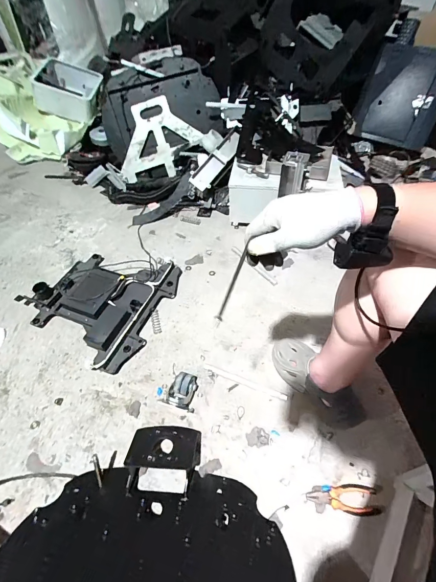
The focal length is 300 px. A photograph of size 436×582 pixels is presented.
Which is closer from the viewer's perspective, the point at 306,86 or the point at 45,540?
the point at 45,540

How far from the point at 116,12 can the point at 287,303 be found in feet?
6.89

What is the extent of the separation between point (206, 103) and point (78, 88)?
1.02 meters

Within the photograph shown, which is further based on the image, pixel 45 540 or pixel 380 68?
pixel 380 68

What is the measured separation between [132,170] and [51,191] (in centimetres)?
44.5

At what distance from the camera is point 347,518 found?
66.1cm

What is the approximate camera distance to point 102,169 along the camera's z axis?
150.2 centimetres

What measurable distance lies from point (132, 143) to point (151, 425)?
1.20 meters

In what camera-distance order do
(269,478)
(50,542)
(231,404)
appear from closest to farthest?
(50,542) < (269,478) < (231,404)

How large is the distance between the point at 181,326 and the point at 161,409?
27.4 cm

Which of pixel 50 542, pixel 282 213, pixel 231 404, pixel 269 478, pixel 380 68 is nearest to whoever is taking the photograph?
pixel 282 213

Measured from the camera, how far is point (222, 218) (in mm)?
1337

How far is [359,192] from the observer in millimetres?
366

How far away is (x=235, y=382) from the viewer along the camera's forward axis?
34.57 inches

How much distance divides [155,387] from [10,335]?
54.4 centimetres

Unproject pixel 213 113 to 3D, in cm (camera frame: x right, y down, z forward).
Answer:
(-1.8, -77.7, 129.4)

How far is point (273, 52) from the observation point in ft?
3.88

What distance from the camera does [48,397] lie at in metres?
0.88

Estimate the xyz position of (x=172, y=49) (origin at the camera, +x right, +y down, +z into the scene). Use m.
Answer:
(-0.190, -1.010, 1.233)

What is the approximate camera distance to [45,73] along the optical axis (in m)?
1.73

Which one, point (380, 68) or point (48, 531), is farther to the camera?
point (380, 68)

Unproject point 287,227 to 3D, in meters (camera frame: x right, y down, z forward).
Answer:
(0.087, -0.080, 0.377)

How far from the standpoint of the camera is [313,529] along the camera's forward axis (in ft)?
2.16
